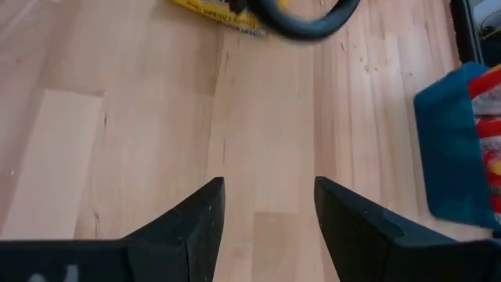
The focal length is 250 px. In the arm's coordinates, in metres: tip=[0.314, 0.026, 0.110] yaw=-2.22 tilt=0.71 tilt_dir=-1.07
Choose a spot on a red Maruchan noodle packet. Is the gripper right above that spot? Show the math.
Red Maruchan noodle packet: at (484, 85)
Going straight down, the gripper lands at: (214, 200)
Error right in the picture: about 0.270 m
Error up in the picture: about 0.119 m
Picture right, in the arm's axes = (cos(yaw), sin(yaw)) = (cos(-2.22), sin(-2.22)) = (-0.605, -0.797)
Picture up, in the arm's axes = (-sin(yaw), cos(yaw)) = (0.797, -0.605)
Move = error right * picture right + error up * picture up = 0.270 * (-0.605, -0.797) + 0.119 * (0.797, -0.605) = (-0.069, -0.287) m
Target = tip + move = (0.314, 0.026) + (-0.069, -0.287) = (0.245, -0.261) m
Distance to move = sqrt((-0.069)^2 + (-0.287)^2) = 0.295 m
Lined up (within 0.02 m)? 0.295 >= 0.02, so no
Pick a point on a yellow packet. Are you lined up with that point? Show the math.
Yellow packet: at (228, 16)
Going straight down, the gripper lands at: (214, 200)
Error right in the picture: about 0.006 m
Error up in the picture: about 0.183 m
Picture right, in the arm's axes = (cos(yaw), sin(yaw)) = (cos(-2.22), sin(-2.22)) = (-0.605, -0.797)
Picture up, in the arm's axes = (-sin(yaw), cos(yaw)) = (0.797, -0.605)
Move = error right * picture right + error up * picture up = 0.006 * (-0.605, -0.797) + 0.183 * (0.797, -0.605) = (0.142, -0.115) m
Target = tip + move = (0.314, 0.026) + (0.142, -0.115) = (0.456, -0.089) m
Distance to move = sqrt(0.142^2 + (-0.115)^2) = 0.183 m
Lined up (within 0.02 m)? 0.183 >= 0.02, so no
